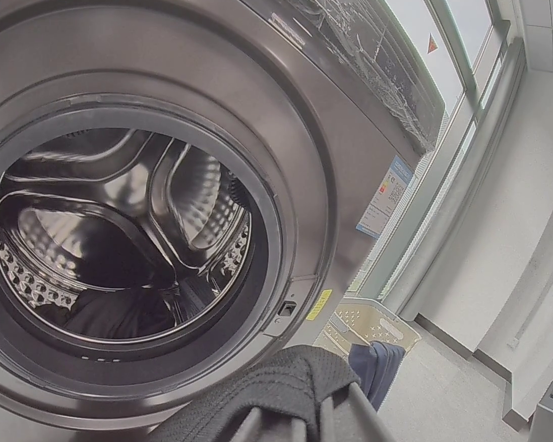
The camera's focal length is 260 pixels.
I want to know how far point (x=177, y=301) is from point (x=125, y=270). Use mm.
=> 126
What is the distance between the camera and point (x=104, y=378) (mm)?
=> 252
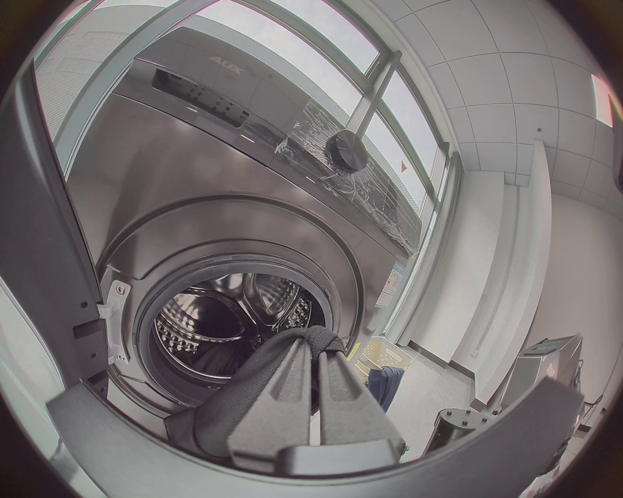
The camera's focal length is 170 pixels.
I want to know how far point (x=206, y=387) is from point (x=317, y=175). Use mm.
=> 428
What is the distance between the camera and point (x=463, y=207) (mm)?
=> 1822
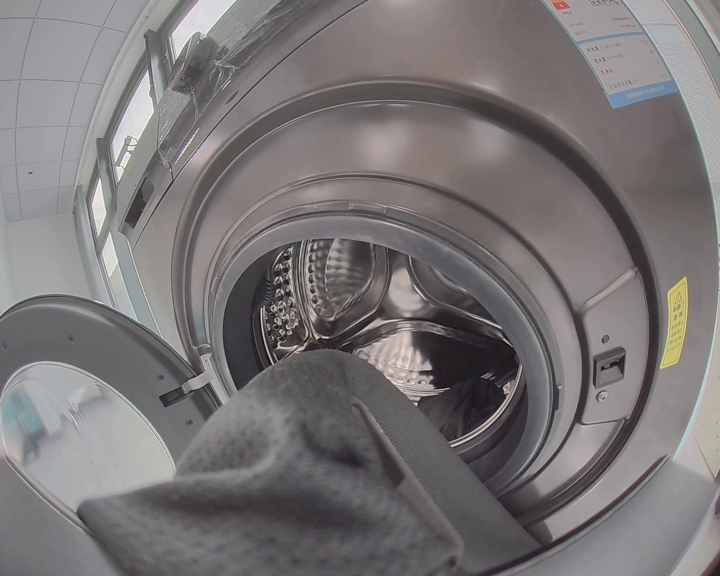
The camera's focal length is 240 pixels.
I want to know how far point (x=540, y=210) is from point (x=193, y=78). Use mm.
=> 261
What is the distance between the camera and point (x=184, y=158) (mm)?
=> 163
